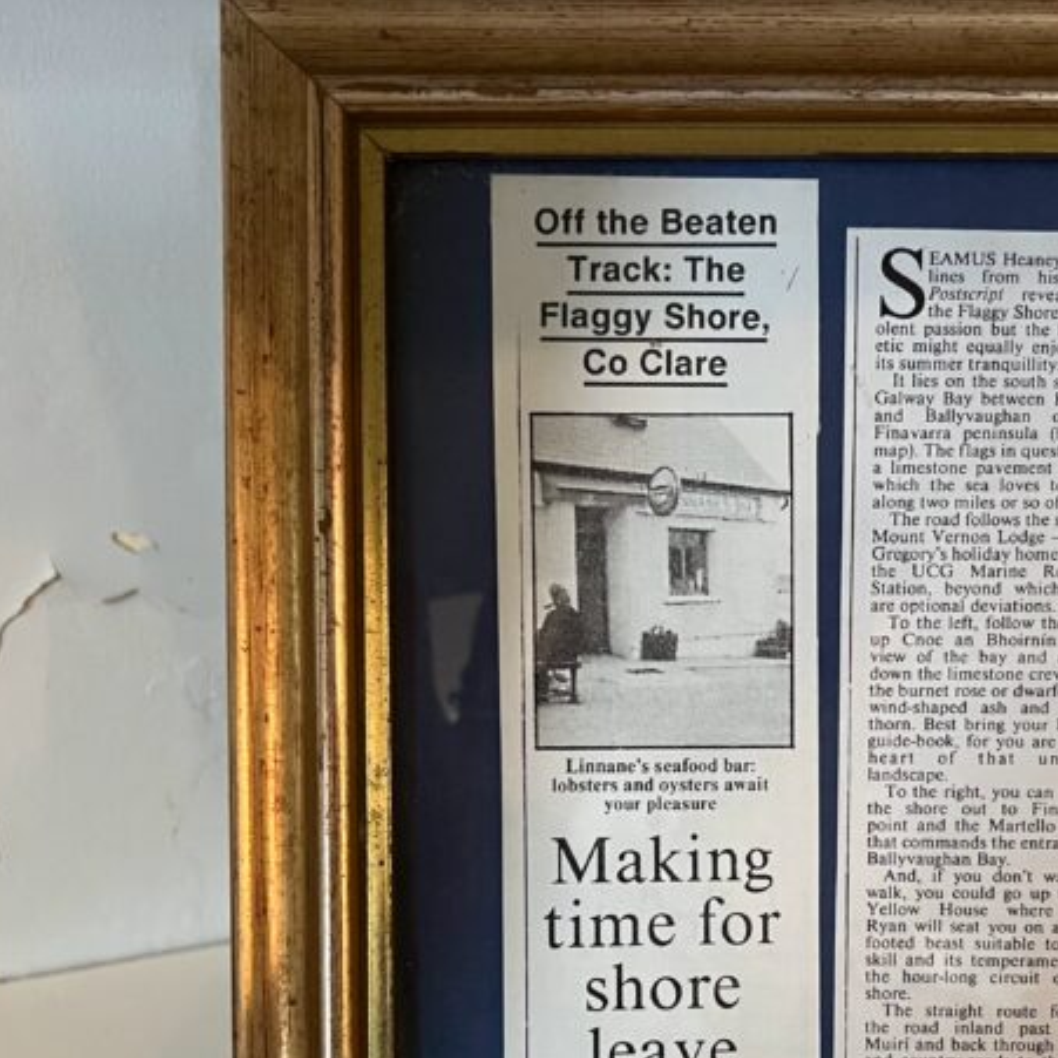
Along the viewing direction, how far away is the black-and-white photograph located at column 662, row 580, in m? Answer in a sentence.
In camera coordinates, the black-and-white photograph located at column 662, row 580 has a depth of 0.299m.

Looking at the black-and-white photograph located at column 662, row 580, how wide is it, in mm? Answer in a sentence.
In reality, the black-and-white photograph located at column 662, row 580 is 42mm wide.

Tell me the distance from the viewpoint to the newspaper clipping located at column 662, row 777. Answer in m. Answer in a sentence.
In camera coordinates, the newspaper clipping located at column 662, row 777 has a depth of 0.302m.

